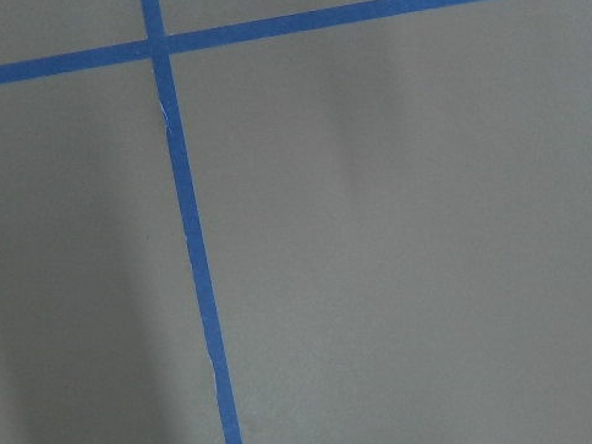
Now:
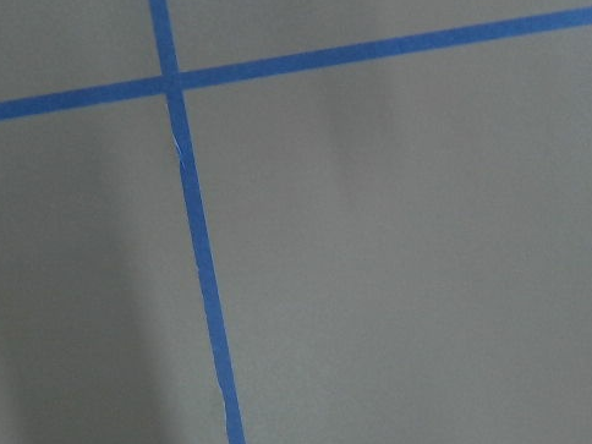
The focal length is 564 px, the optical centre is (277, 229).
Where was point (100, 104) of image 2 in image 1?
[85, 69]
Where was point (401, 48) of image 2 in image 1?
[396, 8]
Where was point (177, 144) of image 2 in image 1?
[165, 111]
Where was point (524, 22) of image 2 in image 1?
out of view
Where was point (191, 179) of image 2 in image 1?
[179, 146]
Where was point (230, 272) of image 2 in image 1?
[221, 242]
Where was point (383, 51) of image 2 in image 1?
[377, 12]
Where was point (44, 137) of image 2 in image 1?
[27, 104]
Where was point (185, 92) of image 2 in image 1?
[172, 56]
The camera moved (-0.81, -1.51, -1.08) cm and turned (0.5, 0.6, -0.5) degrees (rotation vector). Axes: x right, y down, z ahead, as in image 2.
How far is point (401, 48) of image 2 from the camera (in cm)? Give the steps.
Same point in image 1: (396, 8)
Lens distortion: small
Without the rotation = (396, 8) rotated by (-0.5, -0.6, 0.5) degrees = (391, 15)
Disparity in y = 15 - 48 = -33 px
Pixels from centre = 15 - 229 = -214 px
Depth = (focal length × move down - pixels from centre × move ahead) / disparity = (564 × (-1.51) - (-214) × (-1.08)) / (-33) = (-851.64 - 231.12) / (-33) = -1082.76 / (-33) = 32.8 cm
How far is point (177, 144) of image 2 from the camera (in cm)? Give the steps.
Same point in image 1: (165, 111)
Lens distortion: small
Without the rotation = (165, 111) rotated by (-0.5, -0.6, 0.5) degrees = (160, 115)
Disparity in y = 115 - 144 = -29 px
Pixels from centre = 115 - 229 = -114 px
Depth = (focal length × move down - pixels from centre × move ahead) / disparity = (564 × (-1.51) - (-114) × (-1.08)) / (-29) = (-851.64 - 123.12) / (-29) = -974.76 / (-29) = 33.6 cm
